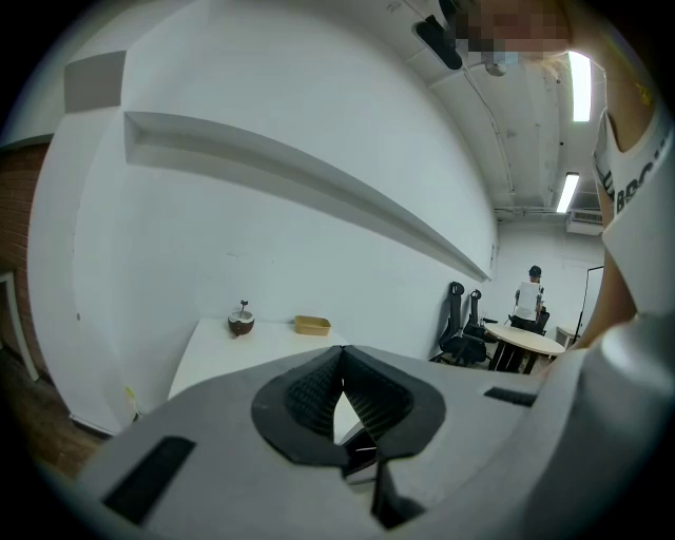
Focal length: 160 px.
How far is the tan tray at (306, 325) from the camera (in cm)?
73.4
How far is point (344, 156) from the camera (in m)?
0.618
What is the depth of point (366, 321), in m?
1.021
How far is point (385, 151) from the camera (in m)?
0.743
